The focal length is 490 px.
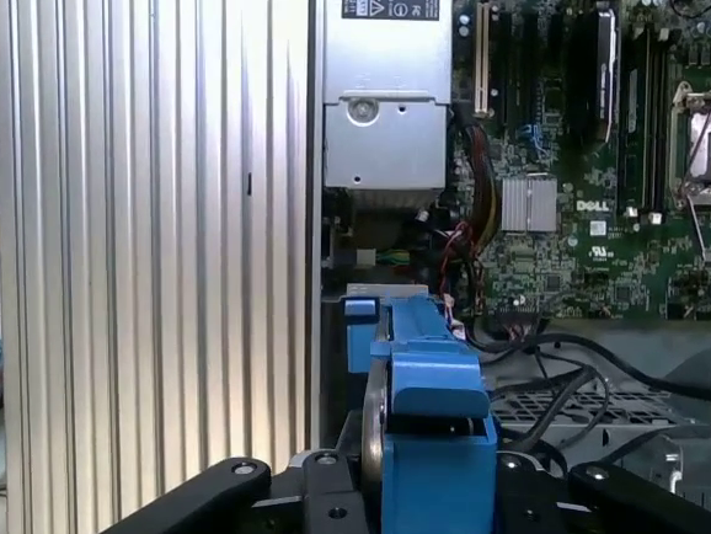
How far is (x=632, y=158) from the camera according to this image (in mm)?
377

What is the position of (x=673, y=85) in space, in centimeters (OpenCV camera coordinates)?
(25.8, -14.7, 38.9)

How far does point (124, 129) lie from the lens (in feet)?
1.39

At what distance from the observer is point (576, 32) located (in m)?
0.38

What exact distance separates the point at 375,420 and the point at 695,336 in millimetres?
411

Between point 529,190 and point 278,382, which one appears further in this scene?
point 278,382

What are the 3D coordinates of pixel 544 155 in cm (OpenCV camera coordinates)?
(15.4, -9.0, 39.4)

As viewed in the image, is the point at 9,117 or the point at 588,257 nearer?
the point at 588,257

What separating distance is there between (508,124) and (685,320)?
0.23 meters

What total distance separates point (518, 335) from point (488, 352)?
0.03 meters

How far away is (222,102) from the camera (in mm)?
426

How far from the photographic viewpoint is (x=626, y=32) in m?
0.38

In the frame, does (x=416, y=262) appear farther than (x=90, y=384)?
No

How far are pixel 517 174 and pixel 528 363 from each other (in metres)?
0.16

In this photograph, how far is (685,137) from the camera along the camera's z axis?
1.278 ft

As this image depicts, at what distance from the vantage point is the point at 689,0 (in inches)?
15.24

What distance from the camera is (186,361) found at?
0.42m
